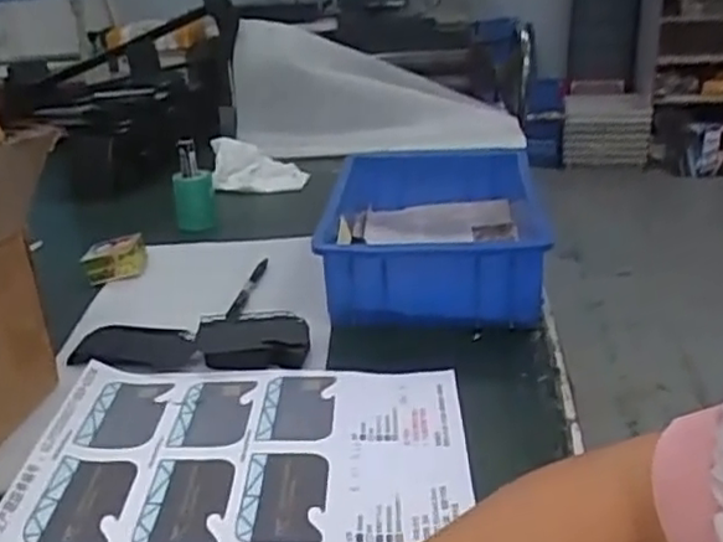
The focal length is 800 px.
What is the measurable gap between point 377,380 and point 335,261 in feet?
0.367

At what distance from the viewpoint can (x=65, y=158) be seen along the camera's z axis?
107.0cm

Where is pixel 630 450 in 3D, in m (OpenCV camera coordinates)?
(0.126, 0.084, 0.379)

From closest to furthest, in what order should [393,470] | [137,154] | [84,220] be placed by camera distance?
[393,470]
[84,220]
[137,154]

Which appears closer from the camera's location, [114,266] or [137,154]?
[114,266]

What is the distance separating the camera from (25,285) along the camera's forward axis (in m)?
0.613

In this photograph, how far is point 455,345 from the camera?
0.685m

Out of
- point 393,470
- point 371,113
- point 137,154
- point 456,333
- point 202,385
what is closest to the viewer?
point 393,470

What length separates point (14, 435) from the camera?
0.574m

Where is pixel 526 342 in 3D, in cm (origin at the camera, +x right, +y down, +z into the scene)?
(13.9, 6.1, 68.1)

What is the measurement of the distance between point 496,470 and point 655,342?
5.039 ft

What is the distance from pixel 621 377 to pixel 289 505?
1.550 m

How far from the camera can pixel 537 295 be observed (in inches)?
26.94

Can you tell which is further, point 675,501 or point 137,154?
point 137,154

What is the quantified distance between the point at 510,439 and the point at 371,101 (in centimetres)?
80.6

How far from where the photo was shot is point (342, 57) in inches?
53.01

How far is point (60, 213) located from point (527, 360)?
2.142 ft

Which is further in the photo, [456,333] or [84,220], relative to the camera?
[84,220]

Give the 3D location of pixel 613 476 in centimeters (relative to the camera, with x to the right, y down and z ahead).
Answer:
(11.5, 9.4, 36.7)

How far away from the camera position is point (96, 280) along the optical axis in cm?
81.6

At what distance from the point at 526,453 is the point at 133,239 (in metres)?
0.459

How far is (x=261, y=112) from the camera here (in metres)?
1.274

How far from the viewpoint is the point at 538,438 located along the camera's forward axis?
62.3 cm
